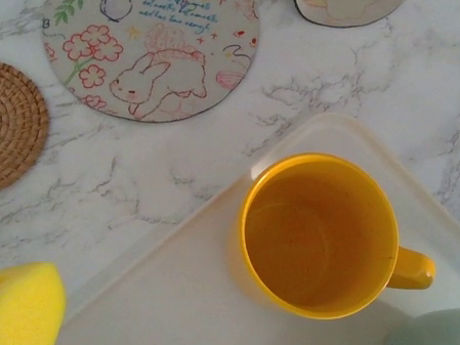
In the image, the sideways direction away from the tray at (170, 336) for the gripper is right.
The sideways direction that takes the gripper away from the yellow cup is left.
The yellow cup is the target; the vertical direction the tray at (170, 336) needs to travel in the image is up.
